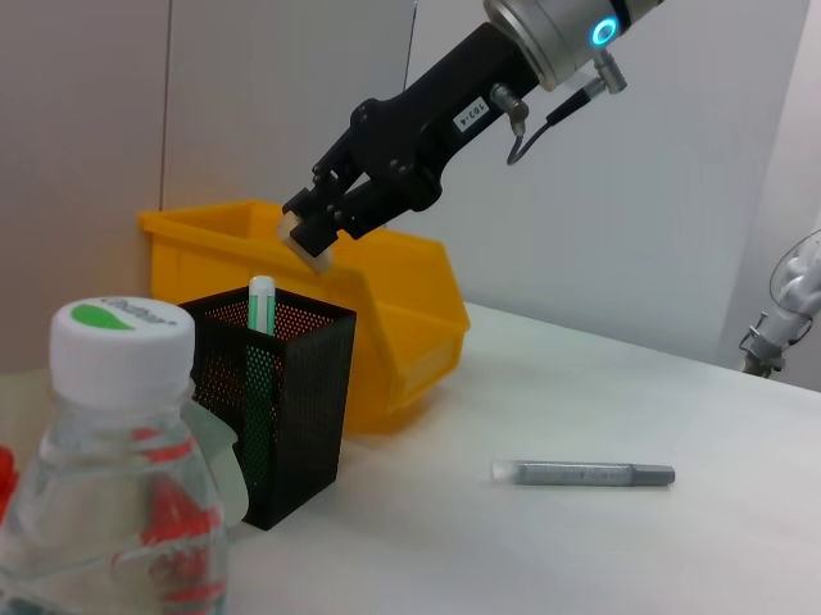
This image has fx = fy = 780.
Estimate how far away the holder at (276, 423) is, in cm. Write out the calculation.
Real span ≈ 11.8 cm
Opposite edges: (266, 299), (295, 508)
Span in the image = sqrt((295 - 266)^2 + (508 - 299)^2) = 211 px
Depth = focal length * real span / span in the image = 780 * 11.8 / 211 = 43.6 cm
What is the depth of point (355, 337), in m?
0.510
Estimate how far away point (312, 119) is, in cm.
74.3
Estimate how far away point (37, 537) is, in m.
0.185
